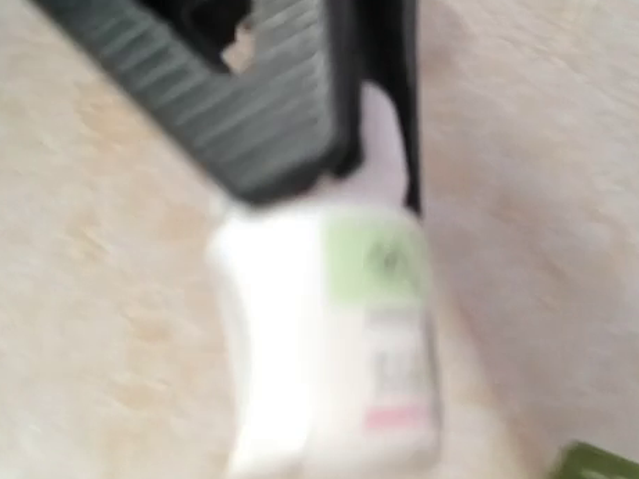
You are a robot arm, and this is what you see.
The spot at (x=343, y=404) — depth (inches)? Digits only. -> 2.8
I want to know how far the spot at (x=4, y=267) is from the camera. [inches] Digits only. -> 14.2
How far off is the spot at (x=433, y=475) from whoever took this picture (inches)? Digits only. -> 12.0
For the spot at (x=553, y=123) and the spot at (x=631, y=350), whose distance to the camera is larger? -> spot at (x=553, y=123)
